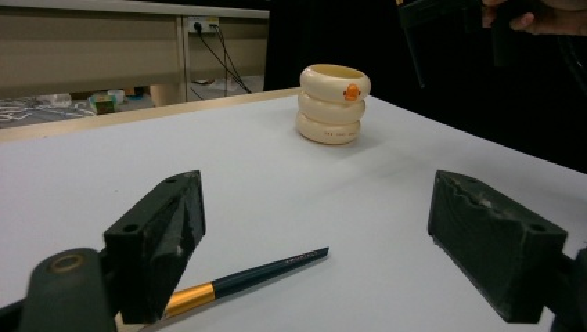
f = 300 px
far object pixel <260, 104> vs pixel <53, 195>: pixel <260, 104>
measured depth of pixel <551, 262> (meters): 0.064
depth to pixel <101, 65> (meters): 1.482
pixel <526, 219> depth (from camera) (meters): 0.068
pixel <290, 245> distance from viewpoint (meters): 0.269
